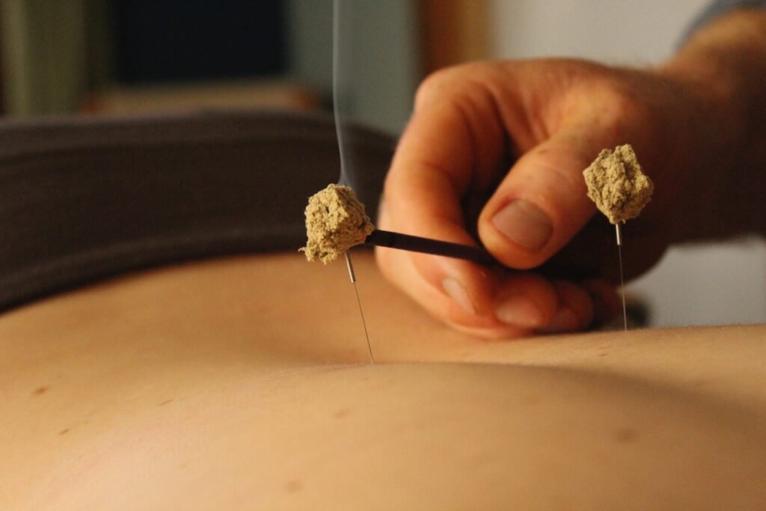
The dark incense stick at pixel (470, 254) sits 12 inches from the camera.
